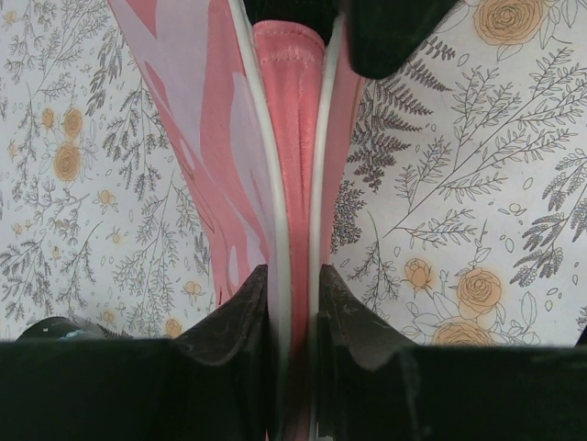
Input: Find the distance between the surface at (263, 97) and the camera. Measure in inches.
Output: About 3.6 in.
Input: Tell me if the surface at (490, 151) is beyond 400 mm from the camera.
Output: No.
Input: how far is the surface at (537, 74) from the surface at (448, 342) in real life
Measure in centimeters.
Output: About 17.8 cm.
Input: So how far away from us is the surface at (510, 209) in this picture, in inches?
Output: About 9.6 in.
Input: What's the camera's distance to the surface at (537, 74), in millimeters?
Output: About 236 mm.
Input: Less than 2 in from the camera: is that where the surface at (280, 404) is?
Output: No.
